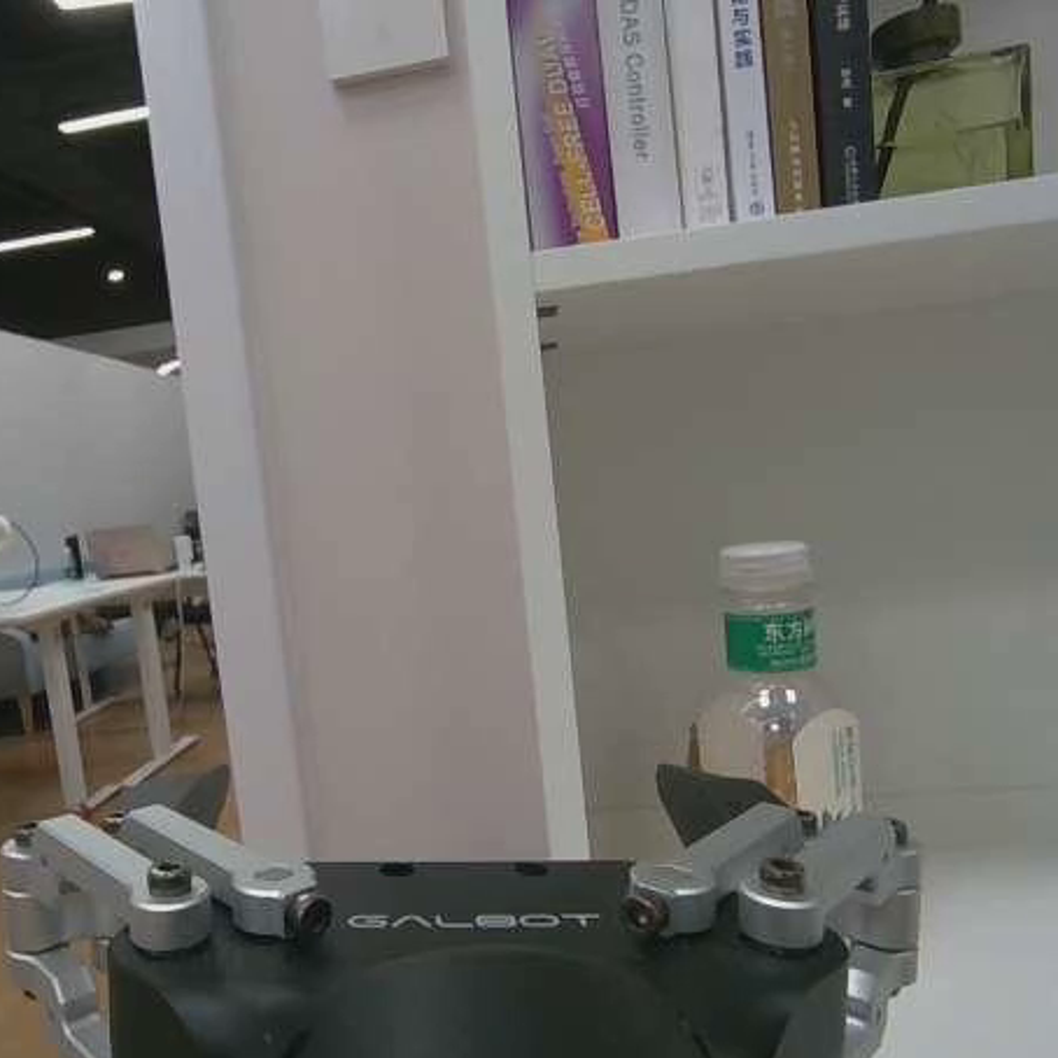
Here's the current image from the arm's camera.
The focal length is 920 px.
### I'm curious how wide the green label located at (763, 642) is. (Unit: cm)
2.7 cm

### From the image, estimate how long the green label located at (763, 642) really is. (Unit: cm)
3.8 cm

### What depth would a depth sensor at the camera report for the white cap located at (753, 569)? (Unit: cm)
41.9 cm

